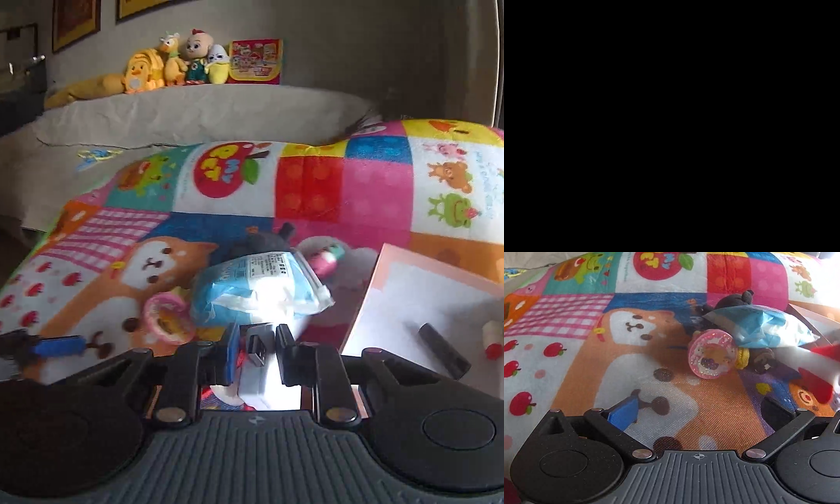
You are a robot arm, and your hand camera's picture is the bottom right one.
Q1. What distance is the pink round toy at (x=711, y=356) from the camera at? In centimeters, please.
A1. Estimated at 20.0 cm.

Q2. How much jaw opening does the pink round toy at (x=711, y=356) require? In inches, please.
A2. I'd say 2.1 in.

